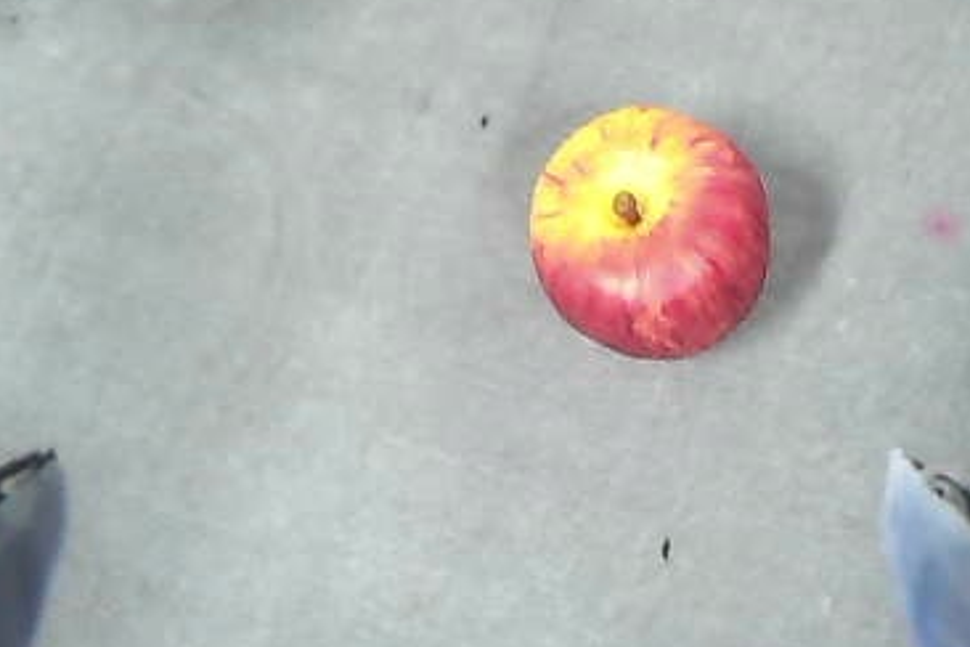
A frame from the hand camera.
(1) The apple at [650, 205] sits on which side of the fingers, left or right? Tell me briefly.
Solution: Looks like right.
(2) Looking down the gripper's axis, how far ahead of the tips is the apple at [650, 205]? Answer in cm. Answer in a sentence.
Solution: I'd say 20.4 cm.
